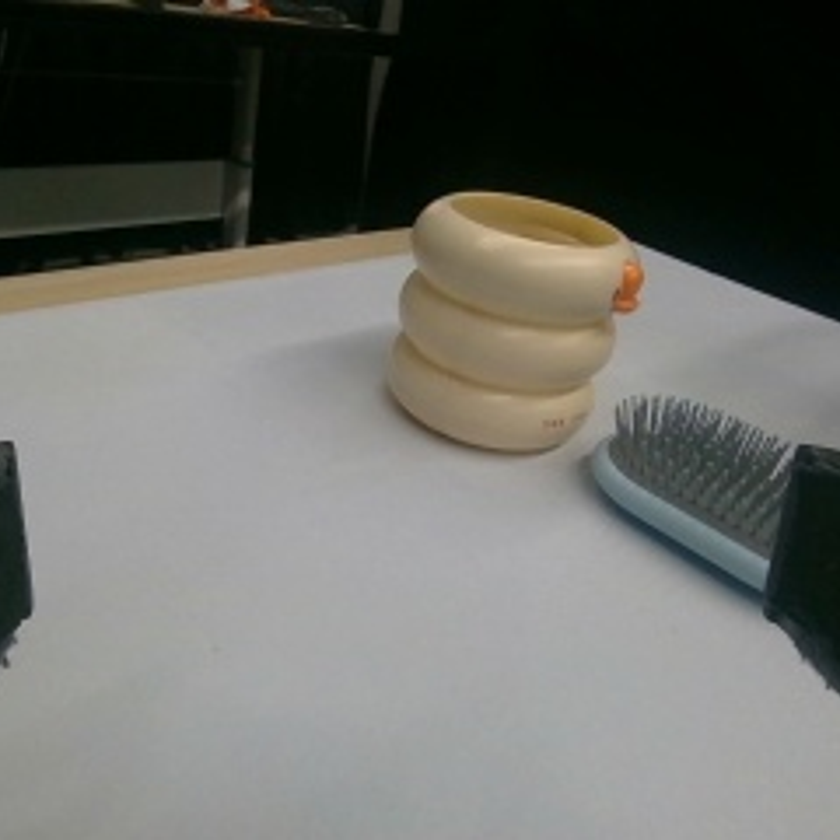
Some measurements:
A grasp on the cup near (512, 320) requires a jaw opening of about 9.8 cm.
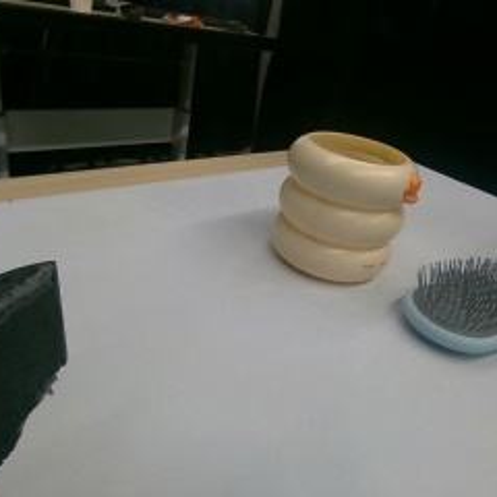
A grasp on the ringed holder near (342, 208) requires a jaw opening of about 9.6 cm.
